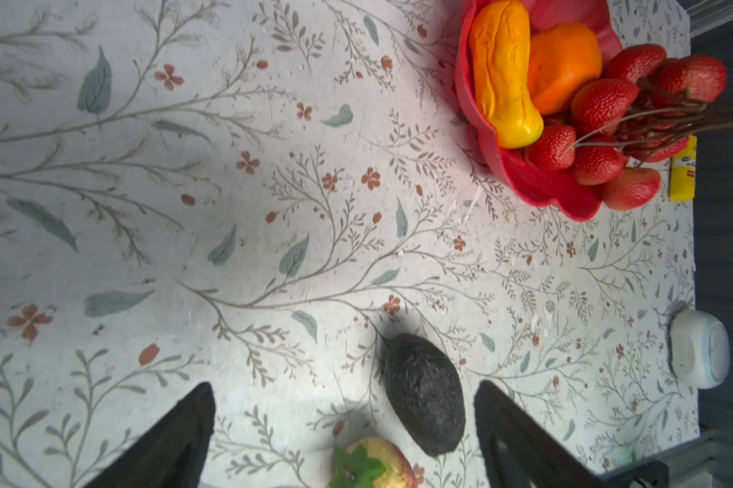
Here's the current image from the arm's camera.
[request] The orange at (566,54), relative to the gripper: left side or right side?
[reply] right
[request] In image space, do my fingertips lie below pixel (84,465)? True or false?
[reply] false
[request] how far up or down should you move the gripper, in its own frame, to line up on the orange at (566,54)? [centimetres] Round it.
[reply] up 11
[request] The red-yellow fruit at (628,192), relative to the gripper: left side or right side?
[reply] right
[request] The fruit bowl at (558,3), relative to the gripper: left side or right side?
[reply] right
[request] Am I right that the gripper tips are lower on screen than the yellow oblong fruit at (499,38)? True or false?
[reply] true
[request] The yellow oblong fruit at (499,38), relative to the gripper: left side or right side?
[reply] right
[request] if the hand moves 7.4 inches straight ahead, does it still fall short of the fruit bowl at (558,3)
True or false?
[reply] true
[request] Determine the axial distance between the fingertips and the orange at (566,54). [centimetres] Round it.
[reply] 22
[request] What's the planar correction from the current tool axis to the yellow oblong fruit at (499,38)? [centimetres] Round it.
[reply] right 14 and up 12
